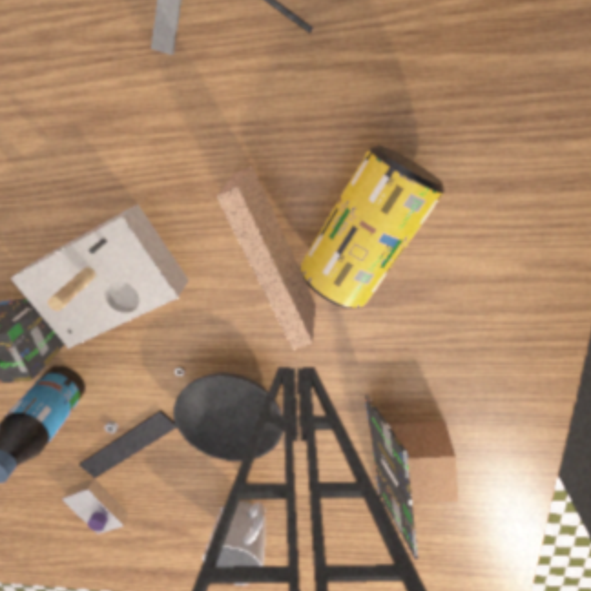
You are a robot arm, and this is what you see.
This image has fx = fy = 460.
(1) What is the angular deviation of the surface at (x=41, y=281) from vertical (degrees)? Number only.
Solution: 90
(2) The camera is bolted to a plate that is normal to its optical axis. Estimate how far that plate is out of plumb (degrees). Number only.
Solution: 61
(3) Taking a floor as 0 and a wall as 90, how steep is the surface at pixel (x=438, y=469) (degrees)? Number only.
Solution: 0
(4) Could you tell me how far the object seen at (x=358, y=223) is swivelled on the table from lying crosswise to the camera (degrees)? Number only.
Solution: 62
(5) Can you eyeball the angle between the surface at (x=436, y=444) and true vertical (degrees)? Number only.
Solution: 0
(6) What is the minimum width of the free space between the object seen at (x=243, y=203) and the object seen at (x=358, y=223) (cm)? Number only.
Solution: 0.9
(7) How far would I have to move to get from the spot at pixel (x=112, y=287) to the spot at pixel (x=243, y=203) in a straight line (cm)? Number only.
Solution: 17.9
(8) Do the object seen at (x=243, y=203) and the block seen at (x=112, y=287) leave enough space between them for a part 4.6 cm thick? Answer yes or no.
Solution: yes
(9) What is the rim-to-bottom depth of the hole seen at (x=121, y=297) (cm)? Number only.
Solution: 1.0
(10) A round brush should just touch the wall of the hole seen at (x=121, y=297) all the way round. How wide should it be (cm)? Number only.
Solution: 3.5
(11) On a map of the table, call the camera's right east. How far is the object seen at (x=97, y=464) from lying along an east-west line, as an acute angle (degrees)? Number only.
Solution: 39
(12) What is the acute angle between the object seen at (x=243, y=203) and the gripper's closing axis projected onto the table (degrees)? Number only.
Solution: 65
